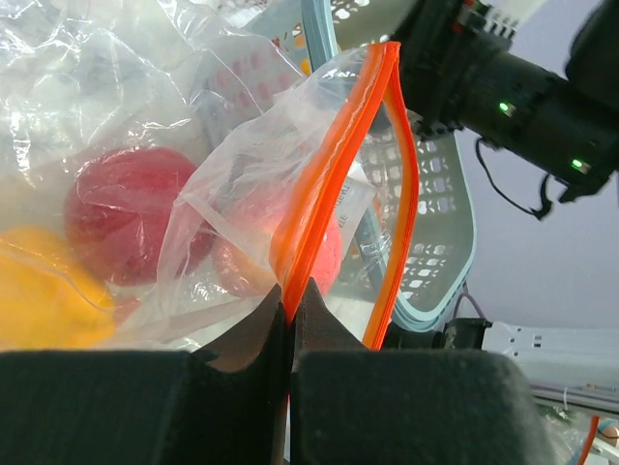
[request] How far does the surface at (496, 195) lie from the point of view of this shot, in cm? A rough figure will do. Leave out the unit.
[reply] 73
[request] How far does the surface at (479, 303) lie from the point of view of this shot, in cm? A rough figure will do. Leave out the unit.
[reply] 82
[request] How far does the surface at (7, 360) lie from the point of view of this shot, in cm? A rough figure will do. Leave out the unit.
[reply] 3
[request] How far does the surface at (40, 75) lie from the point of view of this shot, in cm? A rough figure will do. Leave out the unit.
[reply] 25
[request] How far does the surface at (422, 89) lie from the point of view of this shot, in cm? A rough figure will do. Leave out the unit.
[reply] 27
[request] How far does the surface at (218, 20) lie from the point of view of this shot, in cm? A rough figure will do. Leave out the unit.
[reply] 34
